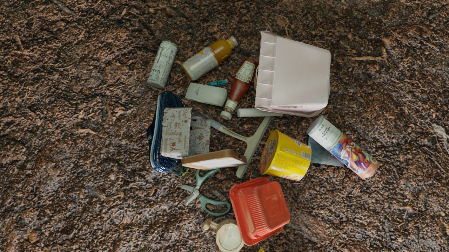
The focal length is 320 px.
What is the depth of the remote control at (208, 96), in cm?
99.6
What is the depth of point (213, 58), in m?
0.986
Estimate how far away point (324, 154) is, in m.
0.972
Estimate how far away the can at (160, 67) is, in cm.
102.2
